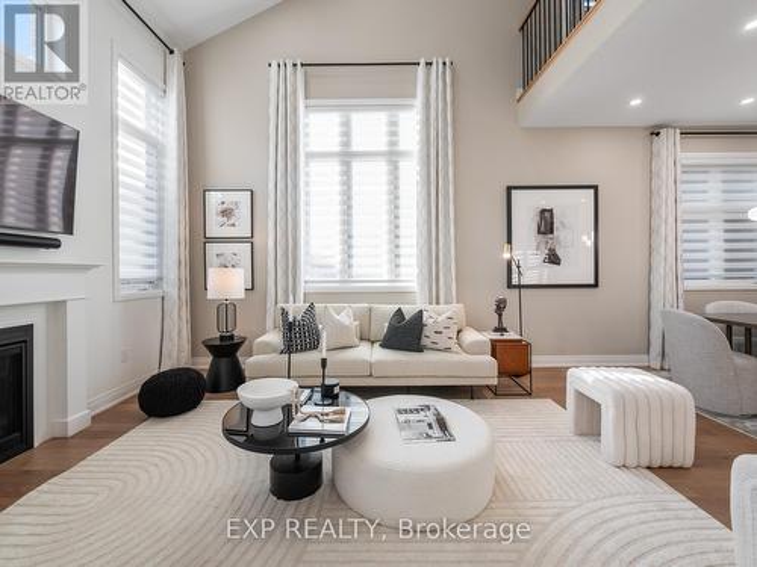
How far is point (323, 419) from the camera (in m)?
1.841
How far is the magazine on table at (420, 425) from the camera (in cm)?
195.8
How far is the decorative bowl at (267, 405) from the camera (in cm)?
181.3
